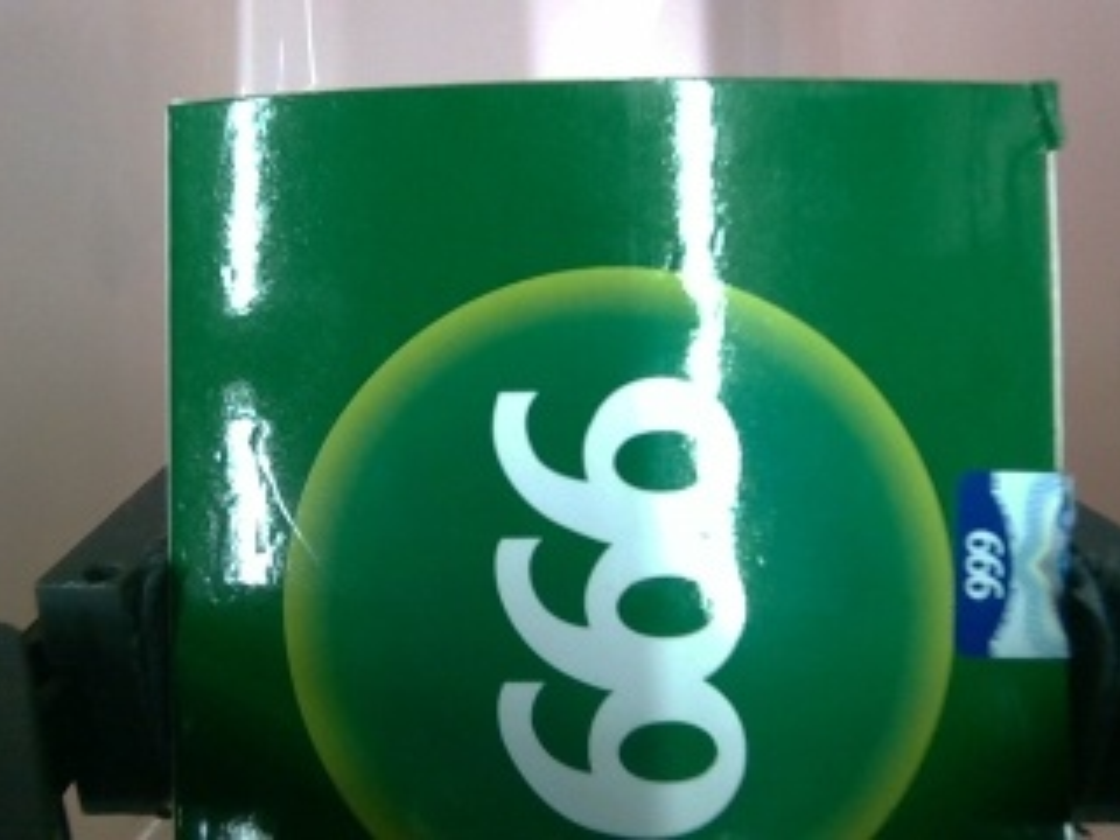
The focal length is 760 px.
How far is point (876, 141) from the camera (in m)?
0.06
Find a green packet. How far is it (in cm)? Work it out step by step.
Pixel: (621, 505)
Edge pixels: (173, 460), (1055, 460)
Size in the image = 1055 - 173 = 882 px
True size ≈ 7.7 cm
Distance = focal length * true size / size in the image = 760 * 7.7 / 882 = 6.6 cm
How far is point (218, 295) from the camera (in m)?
0.07
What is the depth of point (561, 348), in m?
0.07
